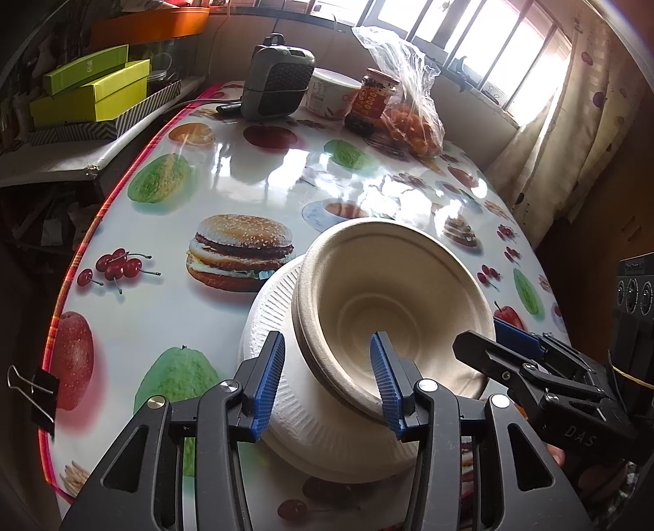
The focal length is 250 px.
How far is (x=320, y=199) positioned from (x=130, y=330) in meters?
0.230

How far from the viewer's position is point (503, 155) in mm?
653

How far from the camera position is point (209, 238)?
0.203m

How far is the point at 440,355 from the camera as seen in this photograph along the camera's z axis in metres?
0.153

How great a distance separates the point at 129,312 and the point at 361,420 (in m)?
0.182

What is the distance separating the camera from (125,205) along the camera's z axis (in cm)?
18.9

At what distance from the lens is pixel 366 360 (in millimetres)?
151

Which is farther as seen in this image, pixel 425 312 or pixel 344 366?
pixel 425 312

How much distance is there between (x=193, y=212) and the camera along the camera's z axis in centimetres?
21.2

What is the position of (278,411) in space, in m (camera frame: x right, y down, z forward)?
(-0.026, 0.076, 0.124)

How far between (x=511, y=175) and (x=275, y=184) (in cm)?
85.1

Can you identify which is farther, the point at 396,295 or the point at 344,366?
the point at 396,295

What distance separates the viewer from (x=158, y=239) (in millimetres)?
185

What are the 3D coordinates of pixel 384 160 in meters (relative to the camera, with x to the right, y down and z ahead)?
(0.102, -0.195, 0.392)

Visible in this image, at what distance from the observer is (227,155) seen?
0.900 feet

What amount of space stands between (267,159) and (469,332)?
0.291 metres

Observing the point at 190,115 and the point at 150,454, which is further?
the point at 190,115

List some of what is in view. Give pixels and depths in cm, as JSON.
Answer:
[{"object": "round table", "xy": [229, 172], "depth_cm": 25.8}]
